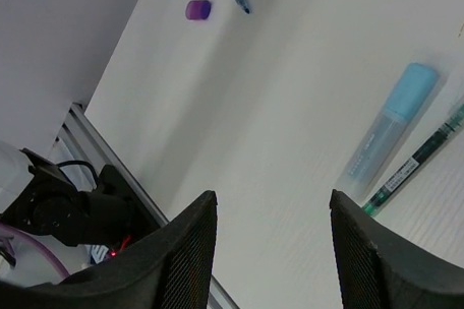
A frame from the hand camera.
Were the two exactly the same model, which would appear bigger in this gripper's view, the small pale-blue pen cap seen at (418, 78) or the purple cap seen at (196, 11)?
the small pale-blue pen cap

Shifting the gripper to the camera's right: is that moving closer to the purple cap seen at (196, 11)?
no

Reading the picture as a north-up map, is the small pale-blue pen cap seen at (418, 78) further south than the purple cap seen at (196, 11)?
yes

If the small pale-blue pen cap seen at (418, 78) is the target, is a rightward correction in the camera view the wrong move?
no

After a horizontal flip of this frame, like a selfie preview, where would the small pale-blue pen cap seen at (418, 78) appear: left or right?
left

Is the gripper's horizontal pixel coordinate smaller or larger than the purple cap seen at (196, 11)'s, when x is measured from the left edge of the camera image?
larger

